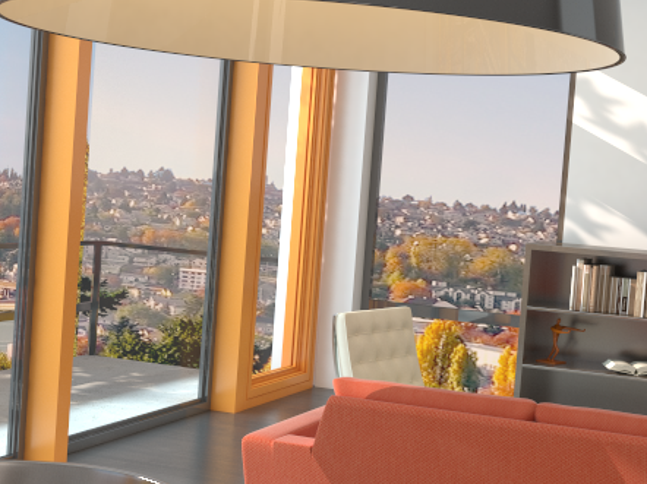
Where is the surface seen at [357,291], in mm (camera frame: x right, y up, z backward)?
(243, -351, -9131)

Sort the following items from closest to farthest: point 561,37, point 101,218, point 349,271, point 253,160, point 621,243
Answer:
point 561,37
point 101,218
point 253,160
point 621,243
point 349,271

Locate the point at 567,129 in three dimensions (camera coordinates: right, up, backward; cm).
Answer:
(163, 75, -864)

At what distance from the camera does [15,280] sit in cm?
605

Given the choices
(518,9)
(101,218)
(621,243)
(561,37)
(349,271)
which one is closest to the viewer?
(518,9)

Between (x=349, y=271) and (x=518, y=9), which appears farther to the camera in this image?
(x=349, y=271)

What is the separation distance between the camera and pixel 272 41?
1.46m

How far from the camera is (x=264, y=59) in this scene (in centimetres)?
146

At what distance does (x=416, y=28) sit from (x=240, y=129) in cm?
649

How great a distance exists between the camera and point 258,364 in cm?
847

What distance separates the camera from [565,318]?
846 centimetres

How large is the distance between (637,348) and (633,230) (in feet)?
2.55

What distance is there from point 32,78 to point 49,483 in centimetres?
412

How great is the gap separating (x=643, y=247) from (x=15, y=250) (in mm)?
4243

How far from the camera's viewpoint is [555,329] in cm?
811

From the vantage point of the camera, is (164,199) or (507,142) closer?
(164,199)

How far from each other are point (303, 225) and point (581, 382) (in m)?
2.15

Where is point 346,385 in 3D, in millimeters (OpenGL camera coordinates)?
(72, -453, -4095)

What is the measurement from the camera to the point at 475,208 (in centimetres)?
891

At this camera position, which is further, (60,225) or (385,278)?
(385,278)

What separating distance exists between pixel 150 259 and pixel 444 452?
3597 millimetres

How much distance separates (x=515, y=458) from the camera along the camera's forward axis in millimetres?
3819

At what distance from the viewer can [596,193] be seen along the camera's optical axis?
28.0 feet
